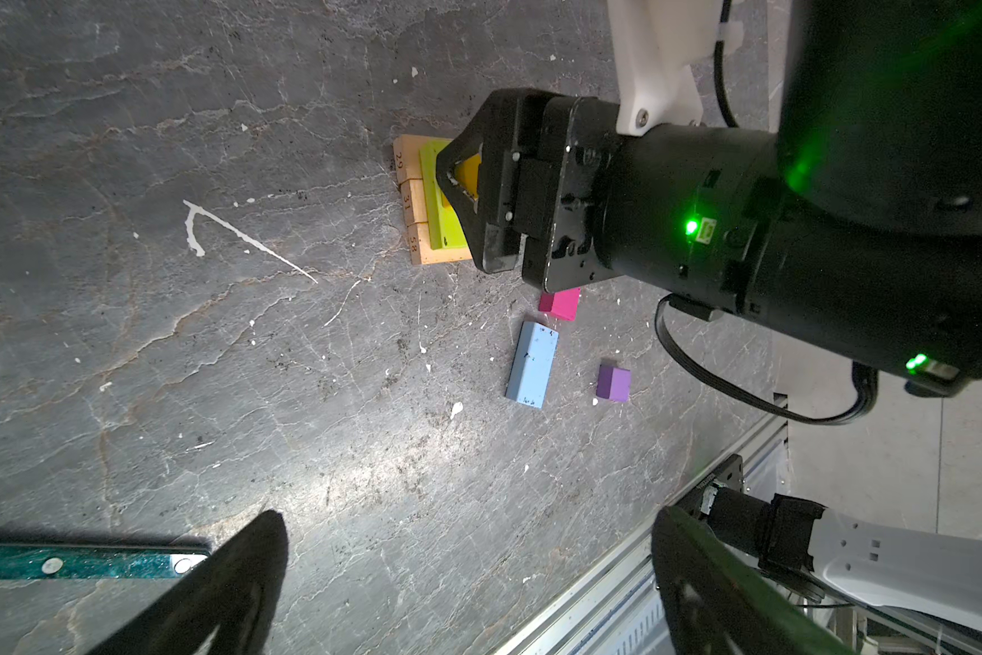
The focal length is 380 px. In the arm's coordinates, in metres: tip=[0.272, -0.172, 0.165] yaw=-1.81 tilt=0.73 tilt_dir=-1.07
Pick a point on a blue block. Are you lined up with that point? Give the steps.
Blue block: pixel (536, 344)
Spot straight below the gripper: (321, 412)
Error right in the image ≈ 0.159 m
Error up in the image ≈ 0.032 m
Image right, in the arm's axes = (cos(yaw), sin(yaw)) = (cos(-1.81), sin(-1.81)) = (-0.237, -0.972)
Image up, in the arm's axes = (-sin(yaw), cos(yaw)) = (0.972, -0.237)
Move = error right · image right + error up · image up = 0.159 · (-0.237, -0.972) + 0.032 · (0.972, -0.237) = (-0.007, -0.162) m
Goal = tip + move = (0.272, -0.172) + (-0.007, -0.162) = (0.265, -0.334) m
Distance to move = √((-0.007)² + (-0.162)²) = 0.162 m
Lined up (within 0.02 m)? 0.162 ≥ 0.02, so no
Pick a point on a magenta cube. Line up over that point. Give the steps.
Magenta cube: pixel (559, 304)
Spot straight below the gripper: (321, 412)
Error right in the image ≈ 0.183 m
Error up in the image ≈ 0.062 m
Image right, in the arm's axes = (cos(yaw), sin(yaw)) = (cos(-1.81), sin(-1.81)) = (-0.237, -0.972)
Image up, in the arm's axes = (-sin(yaw), cos(yaw)) = (0.972, -0.237)
Move = error right · image right + error up · image up = 0.183 · (-0.237, -0.972) + 0.062 · (0.972, -0.237) = (0.017, -0.193) m
Goal = tip + move = (0.272, -0.172) + (0.017, -0.193) = (0.289, -0.365) m
Distance to move = √(0.017² + (-0.193)²) = 0.194 m
Lined up already (within 0.02 m)? 0.194 ≥ 0.02, so no
